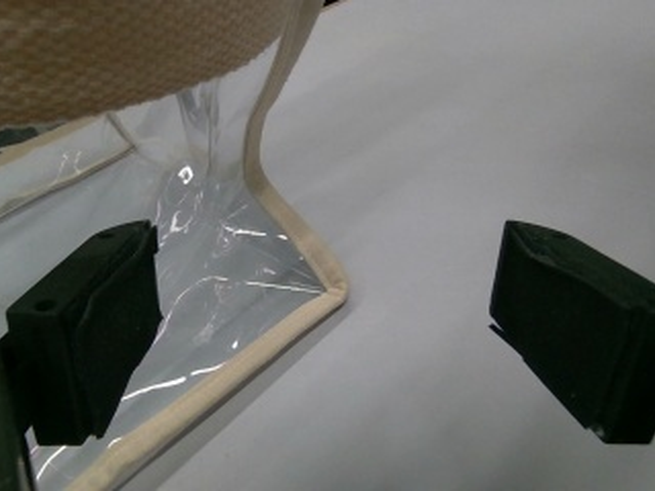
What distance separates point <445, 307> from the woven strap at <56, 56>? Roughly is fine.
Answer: around 16 cm
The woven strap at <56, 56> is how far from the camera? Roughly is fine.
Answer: around 6 cm
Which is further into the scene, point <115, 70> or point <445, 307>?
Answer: point <445, 307>
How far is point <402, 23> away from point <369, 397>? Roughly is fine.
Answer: around 44 cm
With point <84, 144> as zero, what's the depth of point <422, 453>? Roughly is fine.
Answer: around -22 cm
